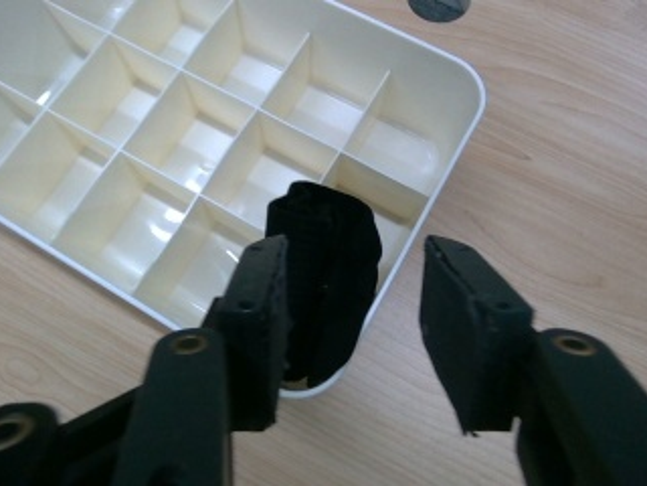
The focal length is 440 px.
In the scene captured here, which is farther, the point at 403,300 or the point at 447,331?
the point at 403,300

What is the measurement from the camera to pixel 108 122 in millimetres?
315

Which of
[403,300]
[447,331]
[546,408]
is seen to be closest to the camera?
[546,408]

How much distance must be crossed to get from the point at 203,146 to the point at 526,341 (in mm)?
280

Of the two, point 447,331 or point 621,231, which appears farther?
point 621,231

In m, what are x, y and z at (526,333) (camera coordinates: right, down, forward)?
(0.033, 0.014, 0.071)

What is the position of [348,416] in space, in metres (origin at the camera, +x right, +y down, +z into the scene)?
(0.015, 0.104, 0.263)

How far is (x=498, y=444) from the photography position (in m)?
0.257

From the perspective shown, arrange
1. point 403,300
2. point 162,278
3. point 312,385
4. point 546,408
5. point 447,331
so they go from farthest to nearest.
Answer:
point 403,300 > point 162,278 > point 312,385 > point 447,331 > point 546,408

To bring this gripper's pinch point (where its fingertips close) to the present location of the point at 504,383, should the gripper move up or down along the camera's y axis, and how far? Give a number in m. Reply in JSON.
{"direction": "down", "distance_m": 0.017}

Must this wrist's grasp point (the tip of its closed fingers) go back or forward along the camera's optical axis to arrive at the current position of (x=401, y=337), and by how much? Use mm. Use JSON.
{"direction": "forward", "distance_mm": 162}

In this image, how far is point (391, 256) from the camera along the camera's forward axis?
286mm

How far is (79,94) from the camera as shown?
282 millimetres

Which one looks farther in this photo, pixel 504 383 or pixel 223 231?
pixel 223 231

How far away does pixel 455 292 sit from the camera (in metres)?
0.081

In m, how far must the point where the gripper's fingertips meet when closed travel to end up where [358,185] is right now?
0.174

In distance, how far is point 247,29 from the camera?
0.312 metres

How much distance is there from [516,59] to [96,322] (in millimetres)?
349

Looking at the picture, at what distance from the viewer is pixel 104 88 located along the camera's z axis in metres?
0.298

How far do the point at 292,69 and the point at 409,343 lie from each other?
0.188 metres

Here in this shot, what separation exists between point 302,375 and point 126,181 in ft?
0.554

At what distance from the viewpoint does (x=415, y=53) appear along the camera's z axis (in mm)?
251

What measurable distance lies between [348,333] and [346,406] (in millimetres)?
80

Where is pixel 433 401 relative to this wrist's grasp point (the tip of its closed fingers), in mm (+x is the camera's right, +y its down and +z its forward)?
(59, 89, 152)

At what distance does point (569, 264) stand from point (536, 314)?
4.1 centimetres

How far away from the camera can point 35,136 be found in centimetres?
26.6

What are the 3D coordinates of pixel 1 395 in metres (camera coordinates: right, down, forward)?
(-0.199, 0.094, 0.267)
